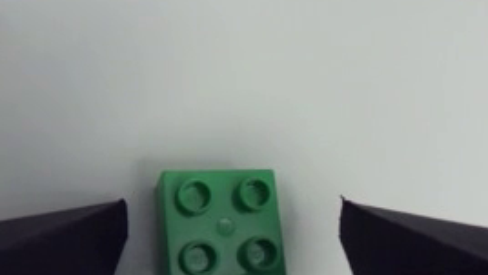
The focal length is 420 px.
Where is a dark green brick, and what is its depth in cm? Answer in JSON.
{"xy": [221, 234], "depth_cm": 10.3}
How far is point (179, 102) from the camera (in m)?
0.136
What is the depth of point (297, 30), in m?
0.165
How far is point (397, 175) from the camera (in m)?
0.150
